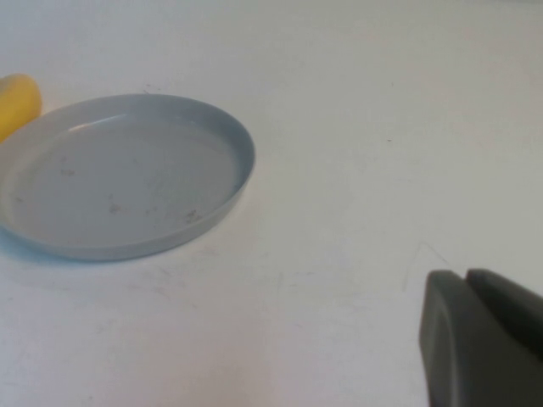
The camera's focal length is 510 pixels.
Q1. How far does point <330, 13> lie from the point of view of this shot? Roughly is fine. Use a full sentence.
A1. Point <330, 13> sits 61 centimeters from the camera.

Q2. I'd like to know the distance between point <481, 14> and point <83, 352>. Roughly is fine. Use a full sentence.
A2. Measured in 3D, the distance from point <481, 14> to point <83, 352> is 56 centimeters.

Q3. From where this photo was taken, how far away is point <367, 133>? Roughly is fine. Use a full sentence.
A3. The estimated depth of point <367, 133> from the camera is 42 centimeters.

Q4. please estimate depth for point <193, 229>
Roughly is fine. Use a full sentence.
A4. The distance from the camera to point <193, 229> is 32 centimeters.

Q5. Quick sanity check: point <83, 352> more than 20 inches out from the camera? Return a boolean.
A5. False

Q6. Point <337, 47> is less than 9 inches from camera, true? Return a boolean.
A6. False

